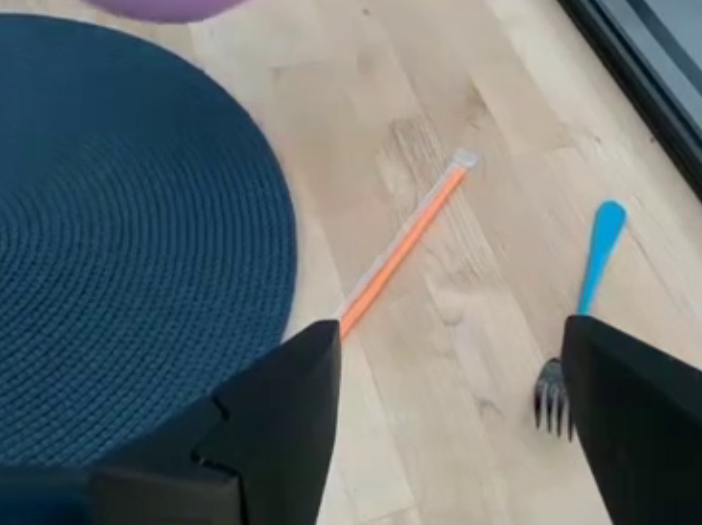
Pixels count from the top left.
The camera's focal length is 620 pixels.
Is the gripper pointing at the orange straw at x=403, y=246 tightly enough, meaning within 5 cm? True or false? false
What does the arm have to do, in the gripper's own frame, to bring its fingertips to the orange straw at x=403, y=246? left 0.3 cm, then down 7.9 cm, then forward 24.6 cm
